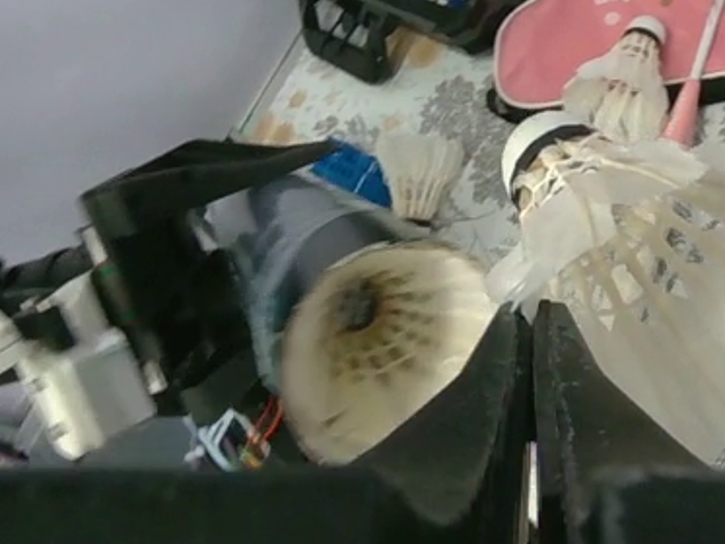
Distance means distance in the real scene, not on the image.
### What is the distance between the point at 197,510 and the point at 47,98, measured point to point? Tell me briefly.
~86.2 centimeters

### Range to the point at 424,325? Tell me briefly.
23.9 centimeters, roughly.

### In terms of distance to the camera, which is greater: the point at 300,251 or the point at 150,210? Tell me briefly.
the point at 150,210

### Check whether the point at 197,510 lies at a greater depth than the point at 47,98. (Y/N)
N

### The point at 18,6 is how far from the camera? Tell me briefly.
About 78.3 centimeters from the camera.

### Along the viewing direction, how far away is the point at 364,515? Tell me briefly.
3.5 centimeters.

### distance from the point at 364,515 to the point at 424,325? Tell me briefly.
Around 20.5 centimeters, point to point.

